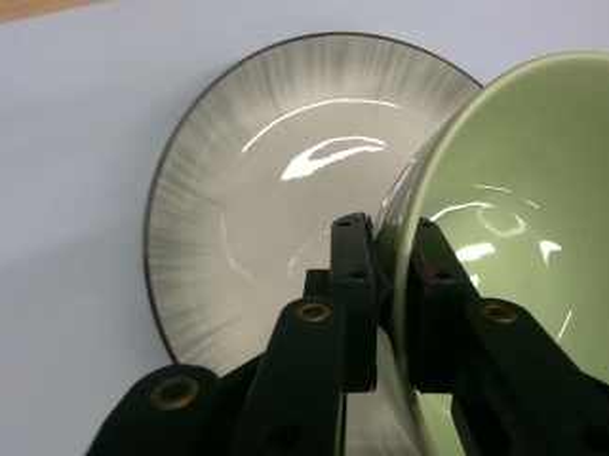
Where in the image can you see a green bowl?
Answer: (583, 219)
